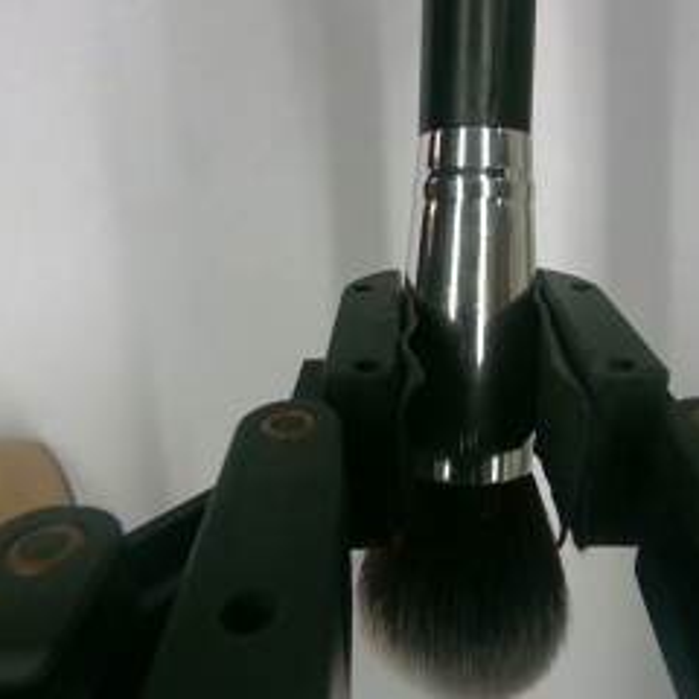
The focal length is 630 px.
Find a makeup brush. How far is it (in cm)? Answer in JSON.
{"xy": [461, 589], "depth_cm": 9.0}
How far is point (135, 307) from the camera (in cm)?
20.5
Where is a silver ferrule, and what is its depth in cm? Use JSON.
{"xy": [479, 356], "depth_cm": 9.3}
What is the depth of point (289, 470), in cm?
6.8
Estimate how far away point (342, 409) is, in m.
0.080
